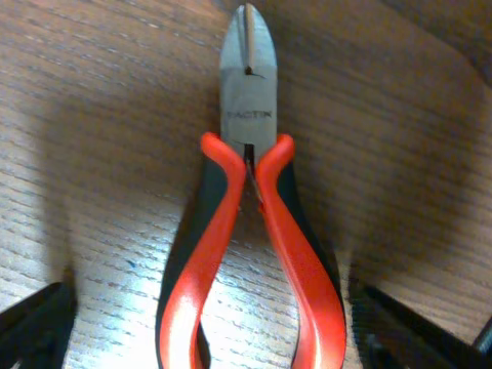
### how much sideways and how much vertical for the gripper to target the red-handled pliers located at (248, 113)
a) right 0.009 m / down 0.054 m
b) right 0.009 m / up 0.054 m
b

